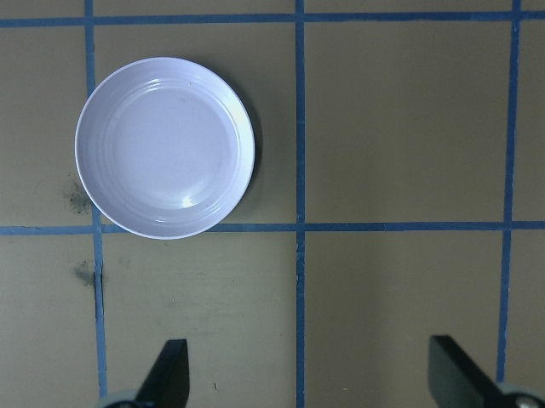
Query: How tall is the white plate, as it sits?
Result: around 0.023 m
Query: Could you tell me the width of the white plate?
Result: around 0.199 m
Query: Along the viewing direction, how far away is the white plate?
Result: around 0.456 m
